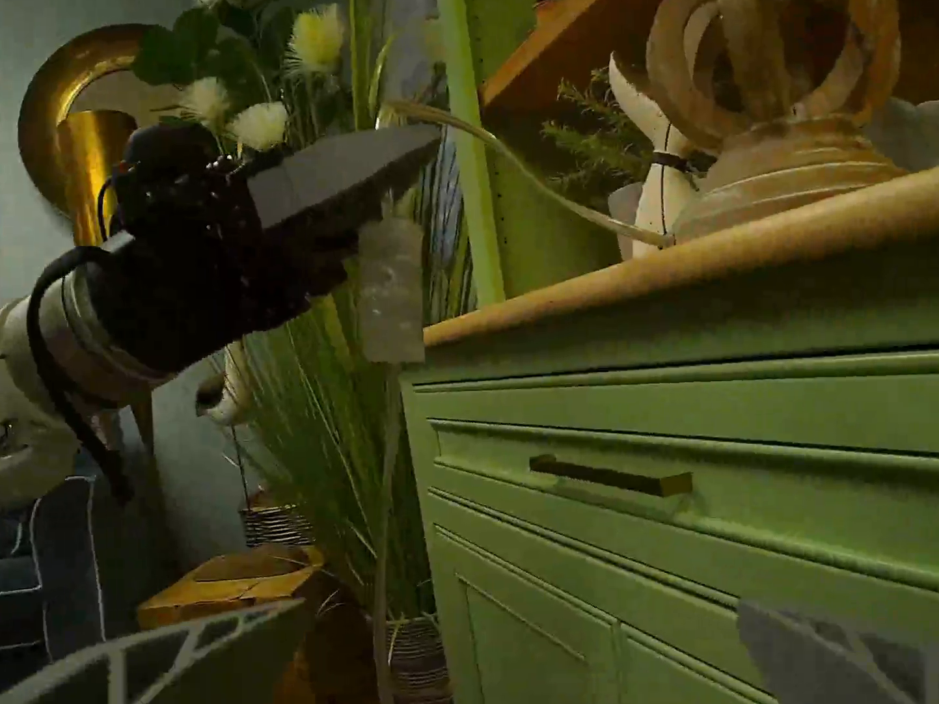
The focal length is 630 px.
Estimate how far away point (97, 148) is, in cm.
149.1
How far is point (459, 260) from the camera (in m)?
1.30
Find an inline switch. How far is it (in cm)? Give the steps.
Location: (392, 289)
Opposite edges: (388, 203), (390, 364)
Size in the image = sqrt((390 - 388)^2 + (364 - 203)^2) = 161 px
Physical size: about 7.1 cm
Distance = focal length * physical size / size in the image = 630 * 7.1 / 161 = 27.8 cm
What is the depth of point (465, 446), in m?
0.67
